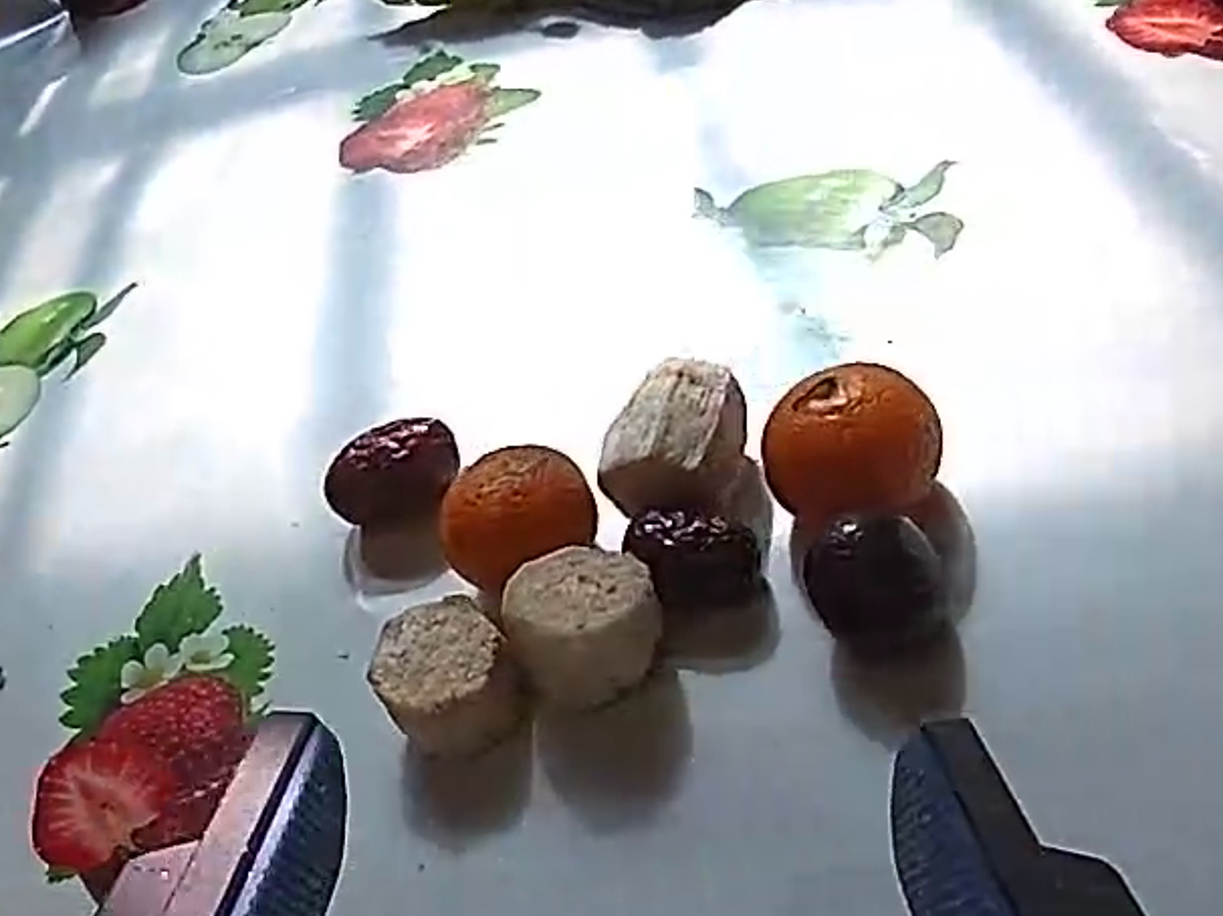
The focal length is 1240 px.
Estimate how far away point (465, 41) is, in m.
0.47
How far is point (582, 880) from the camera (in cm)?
20.7
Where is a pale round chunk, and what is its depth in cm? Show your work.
Pixel: (580, 612)
Edges: (557, 551), (611, 699)
Span in the image = √((611 - 557)² + (699 - 551)²) = 158 px
True span ≈ 3.0 cm
Distance from the camera = focal length × true span / span in the image = 1240 × 3.0 / 158 = 23.5 cm
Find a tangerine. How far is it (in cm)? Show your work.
Pixel: (848, 438)
Edges: (761, 455), (940, 427)
Span in the image = √((940 - 761)² + (455 - 427)²) = 181 px
True span ≈ 3.5 cm
Distance from the camera = focal length × true span / span in the image = 1240 × 3.5 / 181 = 24.0 cm
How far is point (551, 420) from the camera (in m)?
0.29
